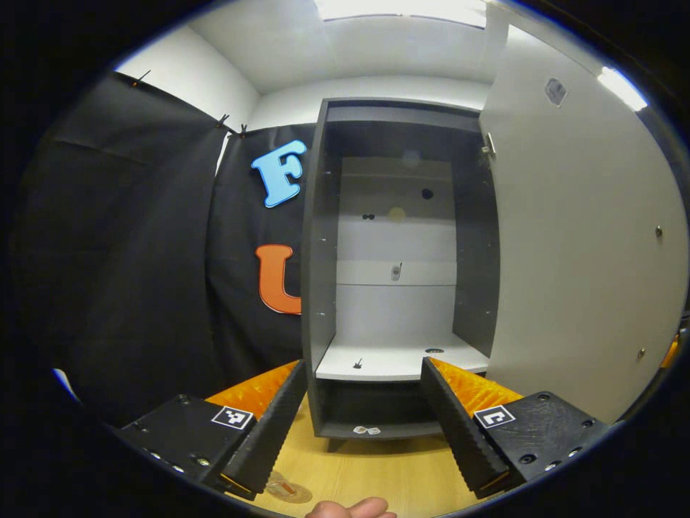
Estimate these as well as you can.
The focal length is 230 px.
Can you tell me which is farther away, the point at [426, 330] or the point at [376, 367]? The point at [426, 330].
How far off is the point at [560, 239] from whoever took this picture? 18.8 centimetres.
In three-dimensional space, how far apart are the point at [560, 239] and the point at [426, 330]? 50.9 centimetres.
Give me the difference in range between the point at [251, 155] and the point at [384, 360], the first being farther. 58.2 centimetres.
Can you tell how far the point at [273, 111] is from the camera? 116.5 centimetres.
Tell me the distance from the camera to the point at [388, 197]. 66.2 centimetres.
